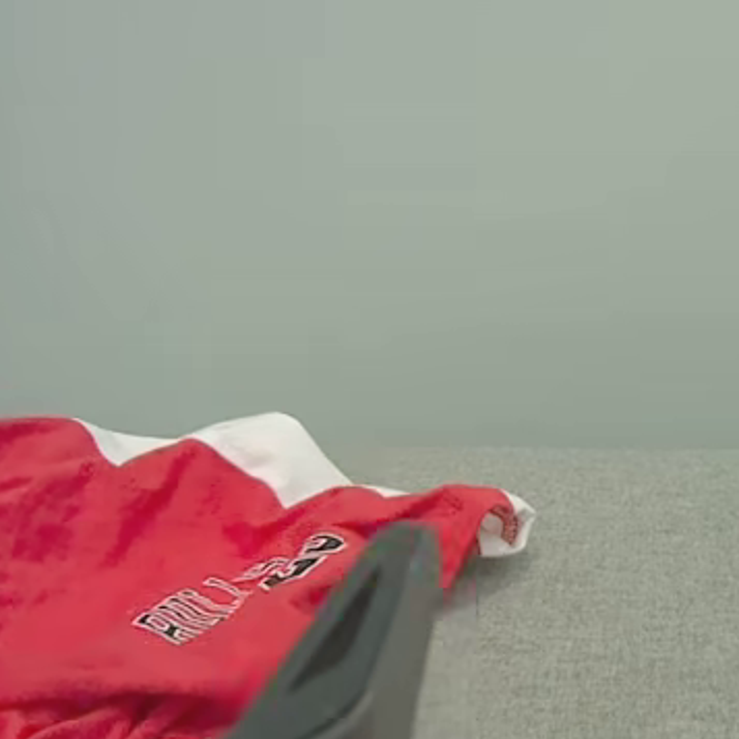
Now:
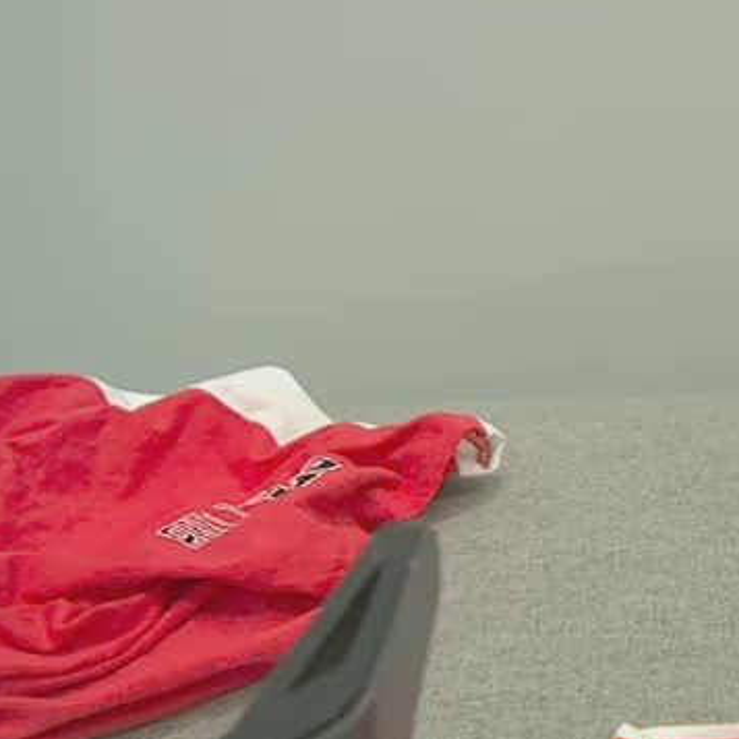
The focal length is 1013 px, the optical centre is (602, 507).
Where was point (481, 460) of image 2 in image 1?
[506, 537]
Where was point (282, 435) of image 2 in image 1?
[287, 496]
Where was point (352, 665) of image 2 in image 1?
on the gripper
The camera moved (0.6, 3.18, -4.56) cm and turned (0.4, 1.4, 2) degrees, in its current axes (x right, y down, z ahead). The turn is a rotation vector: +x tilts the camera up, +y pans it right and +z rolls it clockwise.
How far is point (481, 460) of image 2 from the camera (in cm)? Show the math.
In image 1: (506, 537)
Lens distortion: small
Without the rotation = (506, 537) rotated by (-0.4, -1.4, -2) degrees = (482, 548)
Parallax in y = 548 - 460 = 88 px
Pixels from centre = 548 - 507 = 41 px
Depth = (focal length × move down - pixels from centre × move ahead) / parallax = (1013 × 3.18 - 41 × (-4.56)) / 88 = (3221.34 - (-186.96)) / 88 = 3408.3 / 88 = 38.7 cm
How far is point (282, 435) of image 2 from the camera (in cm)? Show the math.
In image 1: (287, 496)
Lens distortion: small
Without the rotation = (287, 496) rotated by (-0.4, -1.4, -2) degrees = (260, 515)
Parallax in y = 515 - 435 = 80 px
Pixels from centre = 515 - 507 = 8 px
Depth = (focal length × move down - pixels from centre × move ahead) / parallax = (1013 × 3.18 - 8 × (-4.56)) / 80 = (3221.34 - (-36.48)) / 80 = 3257.82 / 80 = 40.7 cm
